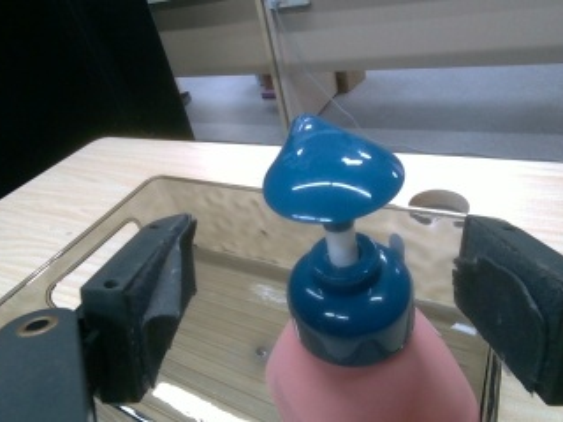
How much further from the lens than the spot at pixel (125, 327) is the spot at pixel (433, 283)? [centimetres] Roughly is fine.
19 centimeters farther.
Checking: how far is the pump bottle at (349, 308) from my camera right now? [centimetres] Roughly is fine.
Its depth is about 10 centimeters.
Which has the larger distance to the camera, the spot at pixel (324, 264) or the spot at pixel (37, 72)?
The spot at pixel (37, 72) is deeper.
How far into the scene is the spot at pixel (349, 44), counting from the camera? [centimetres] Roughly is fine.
169 centimeters or so.
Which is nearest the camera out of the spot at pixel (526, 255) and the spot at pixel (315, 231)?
The spot at pixel (526, 255) is in front.
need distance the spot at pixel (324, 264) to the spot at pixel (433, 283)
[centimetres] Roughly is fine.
Roughly 18 centimeters.
